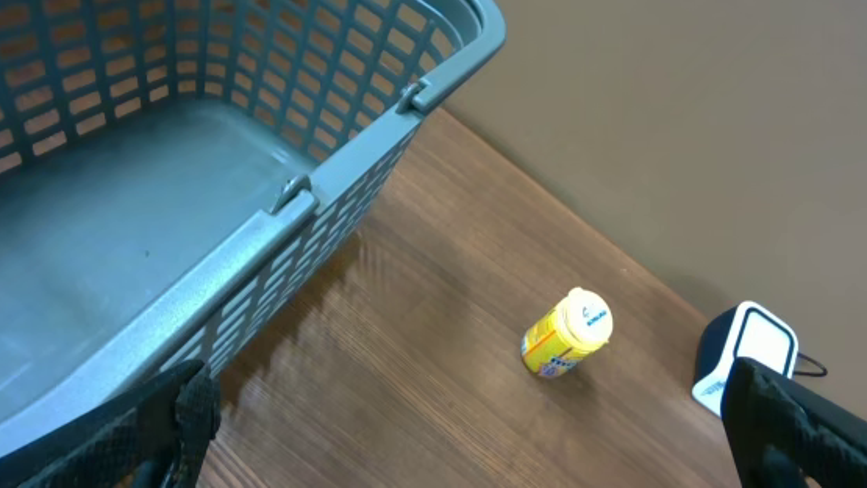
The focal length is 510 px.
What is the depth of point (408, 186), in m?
0.62
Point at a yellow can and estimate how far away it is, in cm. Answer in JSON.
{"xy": [569, 333], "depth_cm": 47.2}
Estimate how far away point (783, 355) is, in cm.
59.6
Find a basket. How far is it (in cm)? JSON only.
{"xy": [217, 64], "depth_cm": 50.7}
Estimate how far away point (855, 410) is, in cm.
68.1
